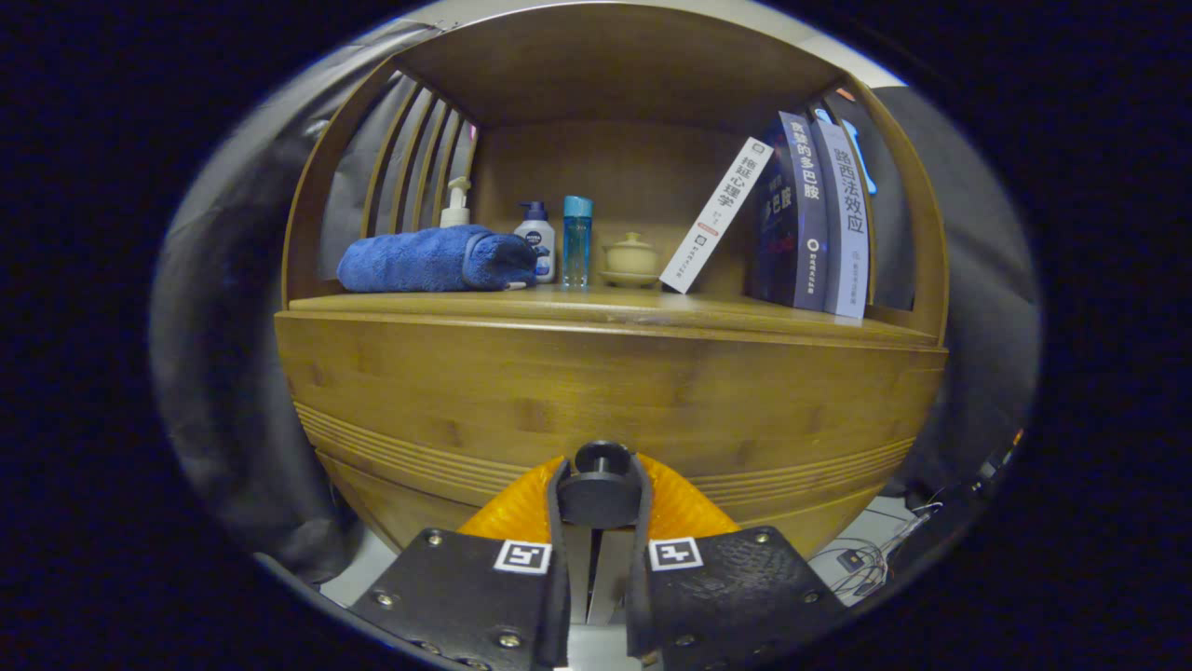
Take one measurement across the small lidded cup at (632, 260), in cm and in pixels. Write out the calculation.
Actual size ≈ 6.4 cm
Opposite edges: (604, 260), (656, 260)
Size in pixels = 656 - 604 = 52 px
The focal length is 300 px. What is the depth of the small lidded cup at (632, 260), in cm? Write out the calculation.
Depth = focal length * actual size / size in pixels = 300 * 6.4 / 52 = 36.9 cm
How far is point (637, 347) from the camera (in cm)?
14.5
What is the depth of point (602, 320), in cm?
14.7
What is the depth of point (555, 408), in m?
0.15
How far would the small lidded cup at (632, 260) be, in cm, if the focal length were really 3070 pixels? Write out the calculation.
Depth = focal length * actual size / size in pixels = 3070 * 6.4 / 52 = 377.8 cm
